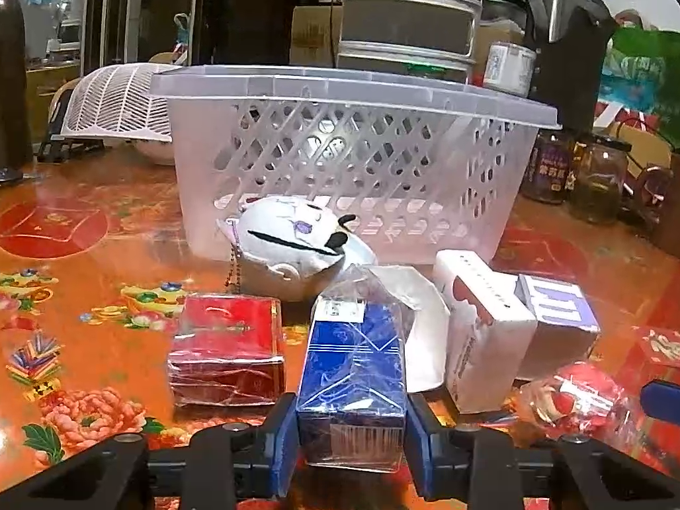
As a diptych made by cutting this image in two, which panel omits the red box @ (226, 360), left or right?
right
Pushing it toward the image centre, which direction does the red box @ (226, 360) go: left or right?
right
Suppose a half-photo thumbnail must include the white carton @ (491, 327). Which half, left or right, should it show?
right
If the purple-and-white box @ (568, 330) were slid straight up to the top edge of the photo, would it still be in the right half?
yes
